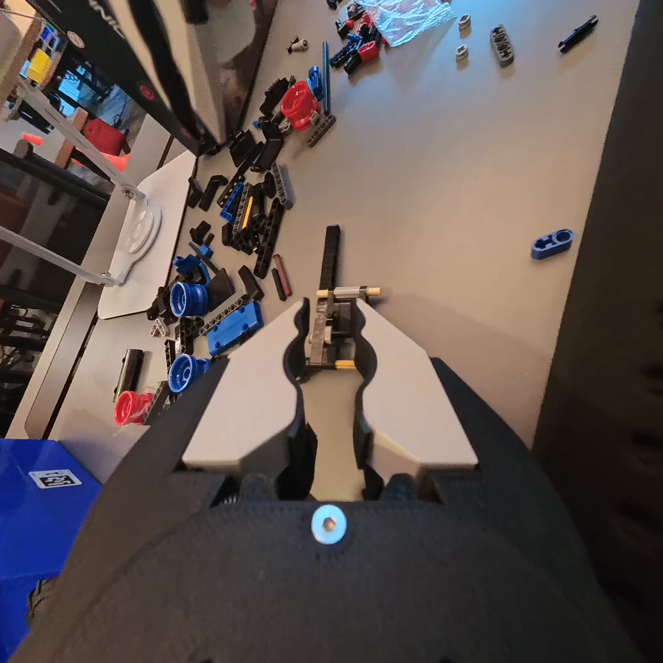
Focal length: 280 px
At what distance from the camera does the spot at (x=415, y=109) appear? 19 centimeters
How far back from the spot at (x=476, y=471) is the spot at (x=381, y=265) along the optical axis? 11 centimeters
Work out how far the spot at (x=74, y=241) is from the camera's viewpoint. 111 centimeters
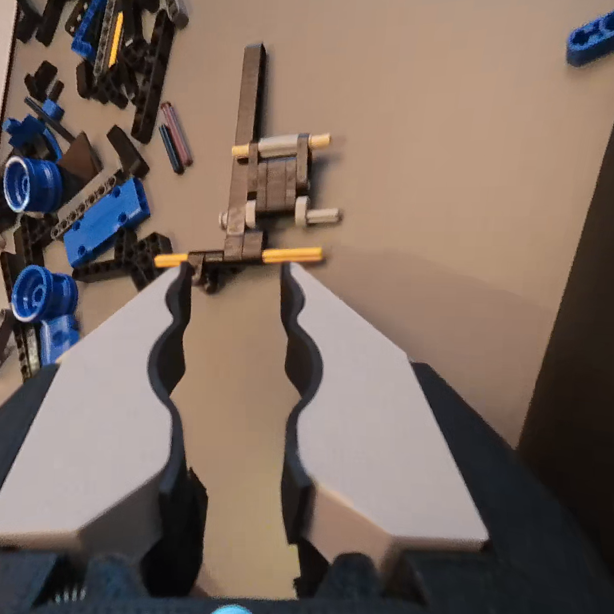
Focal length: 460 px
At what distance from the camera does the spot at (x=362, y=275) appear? 17 centimeters
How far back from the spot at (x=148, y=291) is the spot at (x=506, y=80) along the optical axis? 5 centimeters
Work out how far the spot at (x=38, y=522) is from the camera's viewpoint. 6 centimeters
